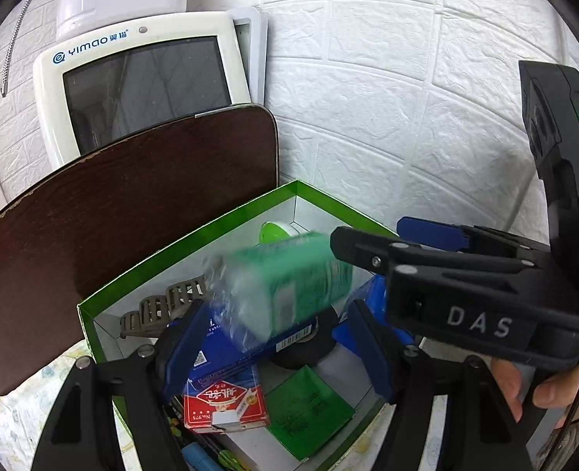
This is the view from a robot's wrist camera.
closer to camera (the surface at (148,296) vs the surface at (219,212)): The surface at (148,296)
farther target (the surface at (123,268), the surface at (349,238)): The surface at (123,268)
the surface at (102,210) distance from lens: 5.4 inches
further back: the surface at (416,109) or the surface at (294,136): The surface at (294,136)
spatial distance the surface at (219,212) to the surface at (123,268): 4.4 inches
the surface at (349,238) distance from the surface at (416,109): 5.2 inches
